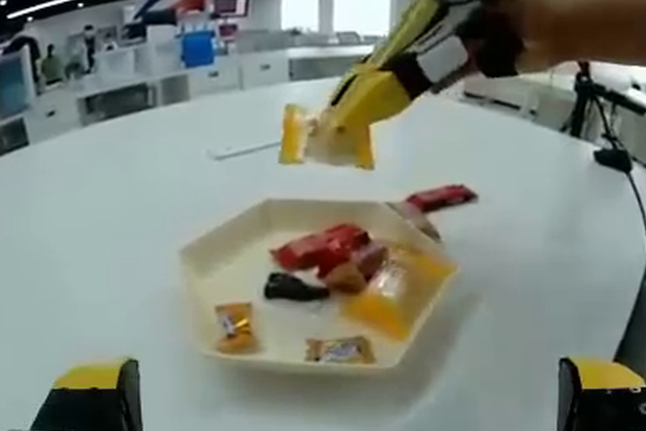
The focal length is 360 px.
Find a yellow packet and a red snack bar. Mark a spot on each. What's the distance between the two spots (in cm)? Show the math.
Yellow packet: pixel (307, 138), depth: about 24.1 cm
Red snack bar: pixel (325, 248), depth: about 30.0 cm
Gap across the image: about 8.2 cm
Depth gap = 30.0 - 24.1 = 5.9 cm
Straight-line distance = sqrt(gap across the image^2 + depth gap^2) = sqrt(8.2^2 + 5.9^2) = 10.1 cm
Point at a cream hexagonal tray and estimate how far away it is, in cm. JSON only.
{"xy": [227, 263], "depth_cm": 30.3}
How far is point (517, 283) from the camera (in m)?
0.290
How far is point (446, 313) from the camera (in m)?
0.261
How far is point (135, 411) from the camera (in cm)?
8.0
